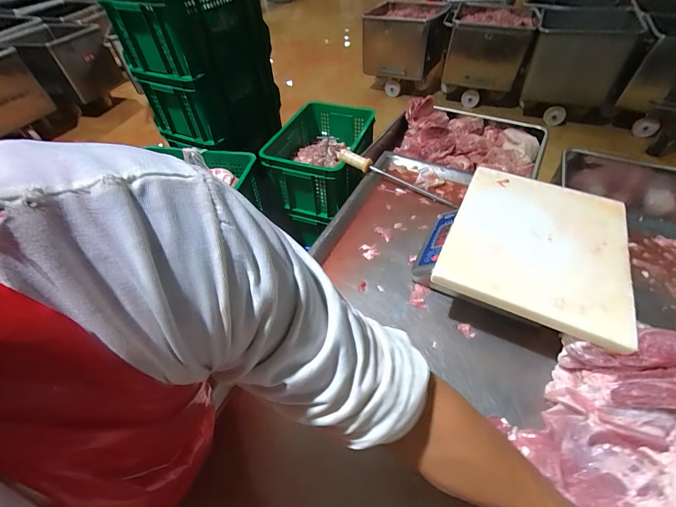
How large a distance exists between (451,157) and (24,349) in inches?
59.04

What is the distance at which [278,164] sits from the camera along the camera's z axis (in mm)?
1228

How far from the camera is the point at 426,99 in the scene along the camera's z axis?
158.9 cm

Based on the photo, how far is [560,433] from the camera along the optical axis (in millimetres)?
466

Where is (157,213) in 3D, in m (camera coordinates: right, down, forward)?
(-0.083, -0.019, 0.142)

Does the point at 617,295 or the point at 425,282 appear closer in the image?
the point at 617,295

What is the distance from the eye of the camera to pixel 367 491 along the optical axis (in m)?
0.47

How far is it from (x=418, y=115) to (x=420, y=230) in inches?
40.86

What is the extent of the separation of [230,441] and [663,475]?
612mm

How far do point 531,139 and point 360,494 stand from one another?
1446mm

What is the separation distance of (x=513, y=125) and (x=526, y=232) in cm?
109.3

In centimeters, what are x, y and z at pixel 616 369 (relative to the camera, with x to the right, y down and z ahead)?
(42.6, 17.7, 47.3)

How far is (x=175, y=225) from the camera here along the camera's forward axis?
0.14 meters

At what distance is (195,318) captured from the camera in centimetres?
15.2

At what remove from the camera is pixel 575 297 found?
50.2 centimetres

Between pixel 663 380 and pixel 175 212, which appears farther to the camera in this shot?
pixel 663 380

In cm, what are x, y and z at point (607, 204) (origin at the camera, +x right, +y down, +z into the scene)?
(55.7, -10.0, 63.9)

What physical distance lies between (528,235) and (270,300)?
0.59 metres

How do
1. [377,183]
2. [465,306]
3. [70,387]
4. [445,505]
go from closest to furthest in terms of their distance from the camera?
1. [70,387]
2. [445,505]
3. [465,306]
4. [377,183]

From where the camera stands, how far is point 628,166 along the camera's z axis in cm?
129.3

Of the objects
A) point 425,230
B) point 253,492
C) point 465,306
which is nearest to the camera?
point 253,492

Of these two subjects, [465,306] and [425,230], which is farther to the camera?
[425,230]

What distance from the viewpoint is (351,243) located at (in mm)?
802
